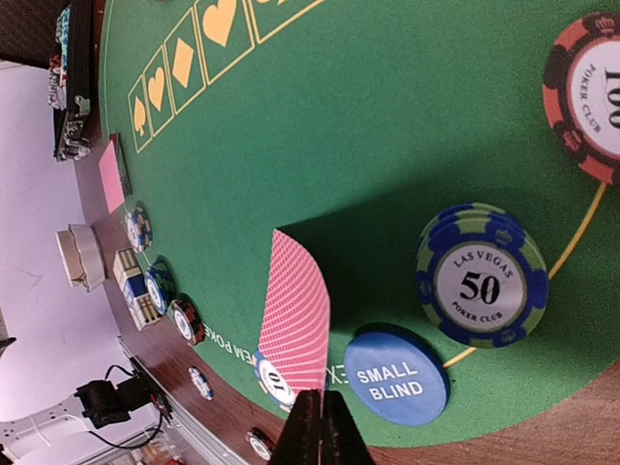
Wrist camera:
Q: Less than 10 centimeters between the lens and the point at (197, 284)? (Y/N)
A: N.
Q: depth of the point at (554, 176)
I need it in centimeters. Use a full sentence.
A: From where the picture was taken, the point at (554, 176) is about 6.9 centimeters away.
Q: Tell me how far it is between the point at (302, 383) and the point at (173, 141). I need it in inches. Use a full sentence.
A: The estimated distance from the point at (173, 141) to the point at (302, 383) is 6.6 inches.
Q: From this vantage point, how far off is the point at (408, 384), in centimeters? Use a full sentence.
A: From the lens, the point at (408, 384) is about 11.5 centimeters away.
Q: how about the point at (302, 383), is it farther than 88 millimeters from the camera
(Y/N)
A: Y.
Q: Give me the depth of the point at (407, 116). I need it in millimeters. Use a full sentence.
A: Seen from the camera, the point at (407, 116) lies at a depth of 94 millimeters.
